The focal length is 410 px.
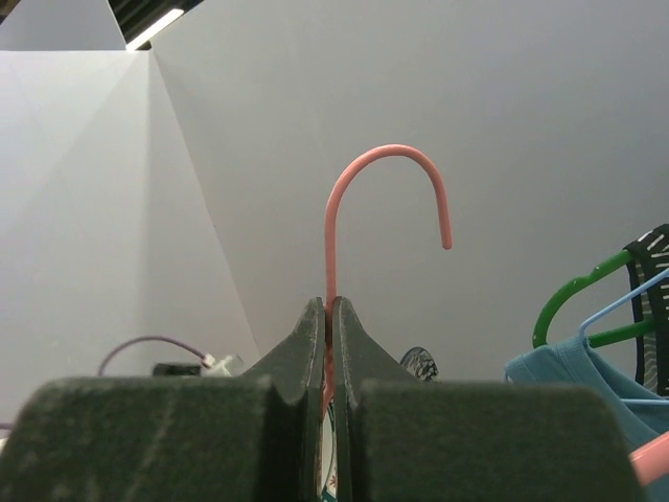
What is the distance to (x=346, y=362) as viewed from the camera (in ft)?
0.286

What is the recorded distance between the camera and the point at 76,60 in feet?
2.720

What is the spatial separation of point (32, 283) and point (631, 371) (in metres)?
1.027

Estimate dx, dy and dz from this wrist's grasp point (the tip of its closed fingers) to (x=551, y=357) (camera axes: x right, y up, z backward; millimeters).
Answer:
(179, -64, -185)

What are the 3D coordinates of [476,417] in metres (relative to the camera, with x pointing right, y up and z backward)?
(0.011, -0.013, -0.032)

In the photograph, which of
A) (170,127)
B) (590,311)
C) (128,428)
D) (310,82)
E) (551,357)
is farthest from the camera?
(170,127)

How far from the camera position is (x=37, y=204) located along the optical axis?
0.760 metres

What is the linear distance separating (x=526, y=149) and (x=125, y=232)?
792 millimetres

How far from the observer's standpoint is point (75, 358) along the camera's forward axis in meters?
0.793

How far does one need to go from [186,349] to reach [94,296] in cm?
24.3

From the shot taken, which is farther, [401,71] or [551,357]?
[401,71]

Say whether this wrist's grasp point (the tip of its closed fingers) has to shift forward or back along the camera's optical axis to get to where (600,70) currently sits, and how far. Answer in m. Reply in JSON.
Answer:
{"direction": "forward", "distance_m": 0.377}

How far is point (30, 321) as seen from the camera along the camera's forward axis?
741mm

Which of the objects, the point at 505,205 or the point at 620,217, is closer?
the point at 620,217

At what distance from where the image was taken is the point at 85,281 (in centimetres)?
81.4

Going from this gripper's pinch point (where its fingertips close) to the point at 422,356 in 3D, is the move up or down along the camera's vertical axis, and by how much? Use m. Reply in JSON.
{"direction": "down", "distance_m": 0.088}

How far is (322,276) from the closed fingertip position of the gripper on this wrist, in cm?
76.1

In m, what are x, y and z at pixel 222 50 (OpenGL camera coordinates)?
(-0.234, 0.424, -0.845)

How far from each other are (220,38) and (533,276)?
0.755 meters

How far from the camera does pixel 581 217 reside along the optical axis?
0.593 meters

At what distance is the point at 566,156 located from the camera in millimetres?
579

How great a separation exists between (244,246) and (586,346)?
0.817m

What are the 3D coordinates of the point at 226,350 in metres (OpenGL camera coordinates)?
(-0.279, -0.245, -1.055)

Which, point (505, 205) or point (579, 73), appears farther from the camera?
point (505, 205)

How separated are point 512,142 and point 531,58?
0.378ft

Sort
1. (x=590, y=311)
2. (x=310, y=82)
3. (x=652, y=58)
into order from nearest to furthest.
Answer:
(x=652, y=58)
(x=590, y=311)
(x=310, y=82)

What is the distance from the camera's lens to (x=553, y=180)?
59.7 centimetres
